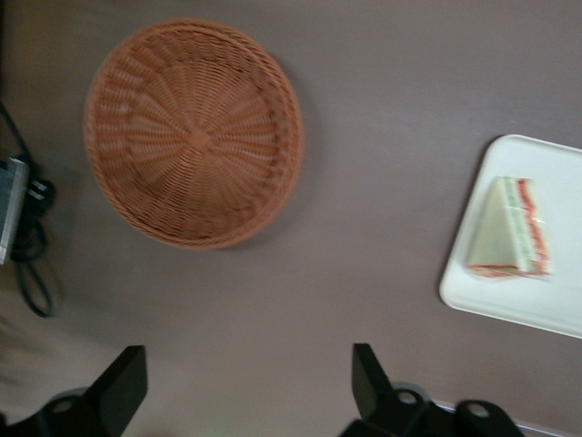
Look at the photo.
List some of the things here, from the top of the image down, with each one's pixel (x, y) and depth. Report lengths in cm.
1. brown wicker basket: [194, 131]; 50.3 cm
2. white tray: [554, 304]; 53.3 cm

